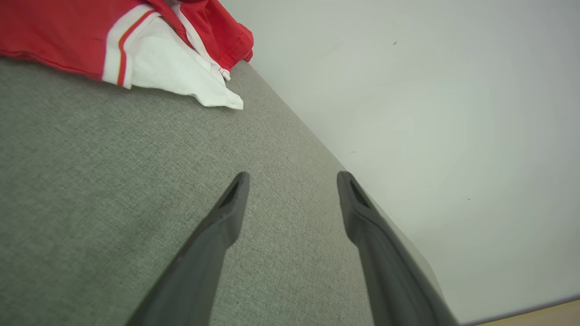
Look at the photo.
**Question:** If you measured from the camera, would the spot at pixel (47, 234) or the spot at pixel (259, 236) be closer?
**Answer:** Looks like the spot at pixel (47, 234).

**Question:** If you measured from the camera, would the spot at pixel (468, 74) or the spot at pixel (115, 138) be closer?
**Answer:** Looks like the spot at pixel (115, 138).

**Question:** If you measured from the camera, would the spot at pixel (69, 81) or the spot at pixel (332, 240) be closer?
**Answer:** Looks like the spot at pixel (69, 81).

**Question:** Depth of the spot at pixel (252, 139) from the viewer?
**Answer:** Estimated at 24.7 cm.

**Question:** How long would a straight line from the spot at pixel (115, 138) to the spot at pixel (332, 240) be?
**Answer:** Looks like 23.0 cm.

